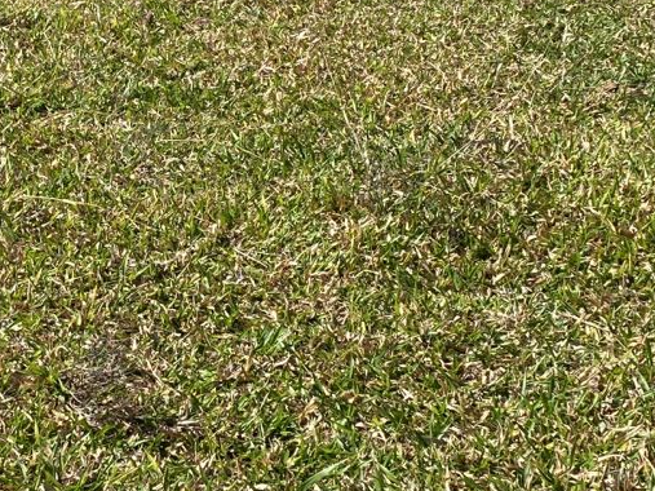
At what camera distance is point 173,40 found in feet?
19.7

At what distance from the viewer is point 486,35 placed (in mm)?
6442

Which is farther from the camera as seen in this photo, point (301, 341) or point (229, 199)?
point (229, 199)

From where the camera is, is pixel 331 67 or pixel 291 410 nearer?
pixel 291 410

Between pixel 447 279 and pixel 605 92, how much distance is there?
2.17 meters

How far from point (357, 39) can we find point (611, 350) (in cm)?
309

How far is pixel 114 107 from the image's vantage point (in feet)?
17.0

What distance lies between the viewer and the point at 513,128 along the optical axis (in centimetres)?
521

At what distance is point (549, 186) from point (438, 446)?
1.80 metres

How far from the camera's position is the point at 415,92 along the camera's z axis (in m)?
5.56

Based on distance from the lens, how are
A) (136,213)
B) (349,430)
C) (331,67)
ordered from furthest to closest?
(331,67)
(136,213)
(349,430)

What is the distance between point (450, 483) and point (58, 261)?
1.76 m

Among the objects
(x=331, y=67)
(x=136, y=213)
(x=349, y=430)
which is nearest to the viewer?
(x=349, y=430)

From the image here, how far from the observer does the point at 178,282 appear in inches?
154

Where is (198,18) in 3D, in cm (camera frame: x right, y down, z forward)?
(-85, -147, 640)

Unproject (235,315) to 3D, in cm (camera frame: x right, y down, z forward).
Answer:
(-36, 26, 377)

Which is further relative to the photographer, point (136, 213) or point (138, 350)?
point (136, 213)

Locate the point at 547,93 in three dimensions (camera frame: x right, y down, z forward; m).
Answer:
(1.13, -0.82, 5.68)

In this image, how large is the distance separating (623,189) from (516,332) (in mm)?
1219

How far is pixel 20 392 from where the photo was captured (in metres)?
3.29

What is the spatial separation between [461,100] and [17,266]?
2.67m

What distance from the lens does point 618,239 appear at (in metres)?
4.38

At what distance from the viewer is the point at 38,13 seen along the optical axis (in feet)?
20.5
